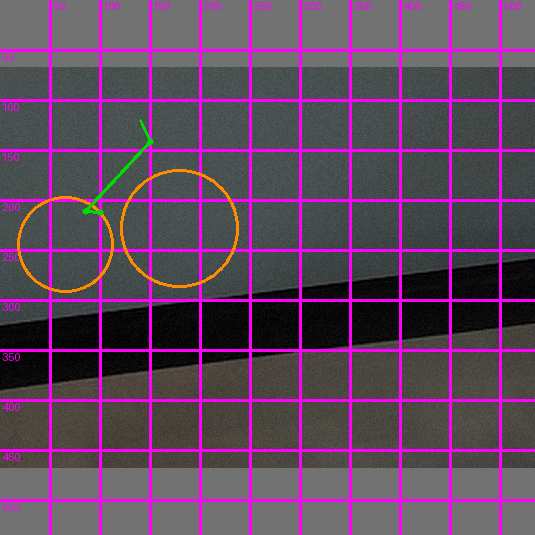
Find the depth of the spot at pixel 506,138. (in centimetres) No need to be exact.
~54 cm.

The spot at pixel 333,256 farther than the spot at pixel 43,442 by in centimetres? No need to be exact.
~8 cm.

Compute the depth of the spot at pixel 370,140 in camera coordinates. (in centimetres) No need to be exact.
~52 cm.

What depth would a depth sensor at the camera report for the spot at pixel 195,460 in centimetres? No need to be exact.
~49 cm.

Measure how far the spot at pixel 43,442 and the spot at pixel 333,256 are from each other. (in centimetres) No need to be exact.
~24 cm.

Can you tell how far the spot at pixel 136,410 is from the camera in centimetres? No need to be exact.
~52 cm.

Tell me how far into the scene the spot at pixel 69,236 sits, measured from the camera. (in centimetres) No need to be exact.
~53 cm.

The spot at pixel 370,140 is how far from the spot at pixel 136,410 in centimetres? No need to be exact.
~23 cm.

